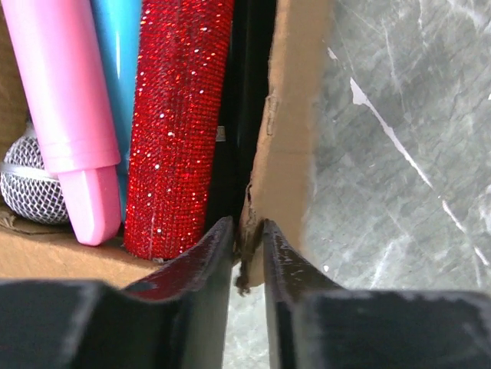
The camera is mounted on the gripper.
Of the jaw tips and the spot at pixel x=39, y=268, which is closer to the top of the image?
The jaw tips are nearer the top of the image than the spot at pixel x=39, y=268.
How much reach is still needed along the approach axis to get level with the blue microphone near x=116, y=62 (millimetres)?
The blue microphone near x=116, y=62 is 60 mm ahead.
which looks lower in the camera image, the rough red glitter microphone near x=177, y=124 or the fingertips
In the camera image, the fingertips appear lower than the rough red glitter microphone near x=177, y=124.
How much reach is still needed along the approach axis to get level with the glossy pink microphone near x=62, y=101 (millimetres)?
The glossy pink microphone near x=62, y=101 is 39 mm ahead.
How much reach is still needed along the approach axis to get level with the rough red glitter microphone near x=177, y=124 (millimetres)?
The rough red glitter microphone near x=177, y=124 is 28 mm ahead.
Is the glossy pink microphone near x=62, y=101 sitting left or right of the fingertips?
Looks like left.
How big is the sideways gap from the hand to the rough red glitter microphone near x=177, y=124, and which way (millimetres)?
Estimate: 31 mm to the left.
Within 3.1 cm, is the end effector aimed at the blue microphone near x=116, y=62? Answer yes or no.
no
